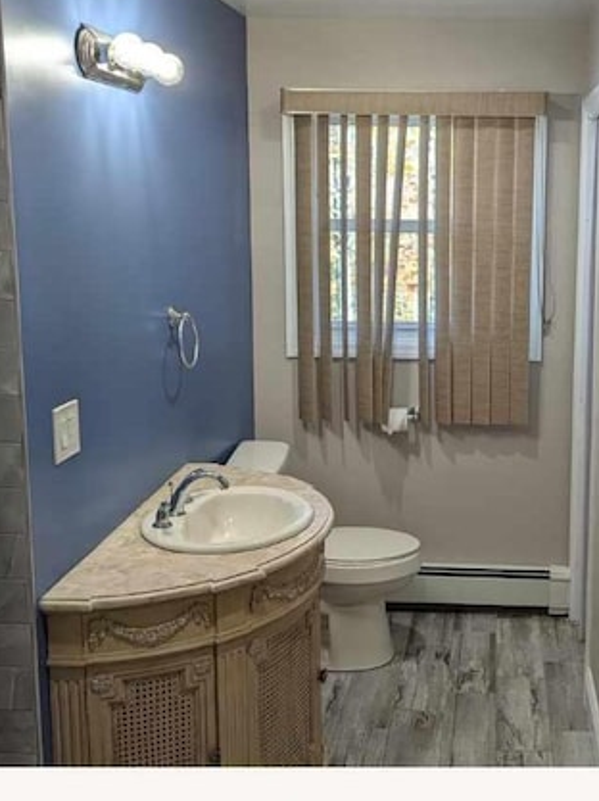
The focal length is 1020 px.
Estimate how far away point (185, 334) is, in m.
3.06
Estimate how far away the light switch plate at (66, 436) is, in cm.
222.1
